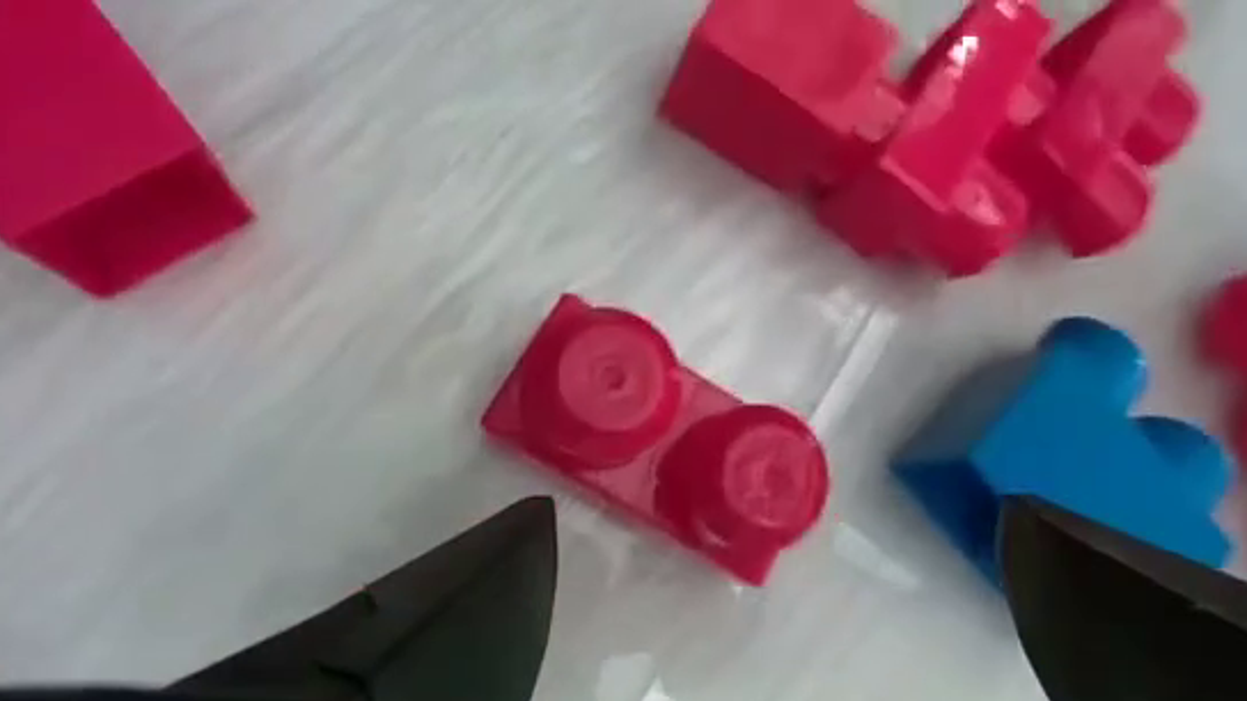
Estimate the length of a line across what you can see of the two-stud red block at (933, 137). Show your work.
Real size ≈ 12.9 cm
Opposite edges: (697, 137), (1188, 137)
Apparent size = 1188 − 697 = 491 px
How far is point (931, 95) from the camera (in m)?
0.16
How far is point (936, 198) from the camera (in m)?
0.16
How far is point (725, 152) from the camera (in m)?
0.18
